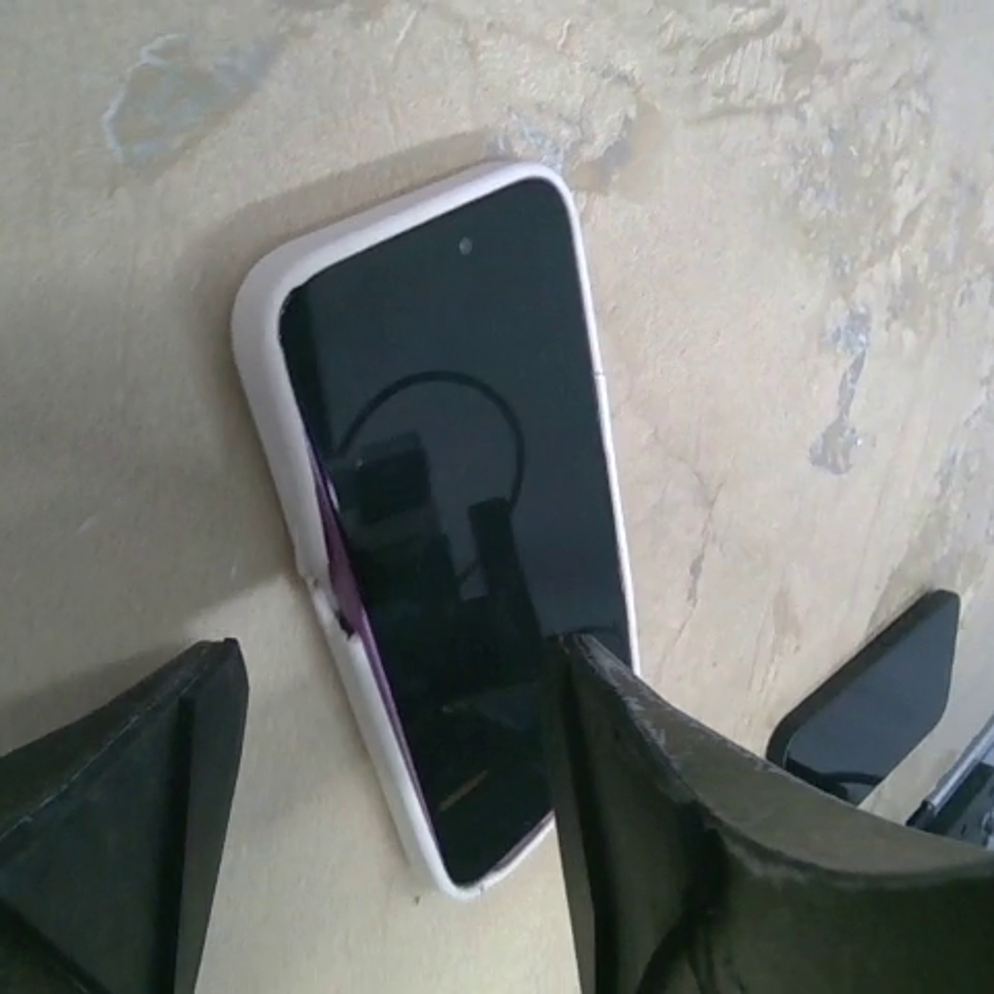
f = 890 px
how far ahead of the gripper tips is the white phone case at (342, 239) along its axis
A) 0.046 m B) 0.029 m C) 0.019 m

A

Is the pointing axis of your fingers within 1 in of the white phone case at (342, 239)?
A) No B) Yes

A

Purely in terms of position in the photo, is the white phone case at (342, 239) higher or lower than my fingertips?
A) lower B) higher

B

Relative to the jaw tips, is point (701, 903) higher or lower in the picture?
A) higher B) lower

B

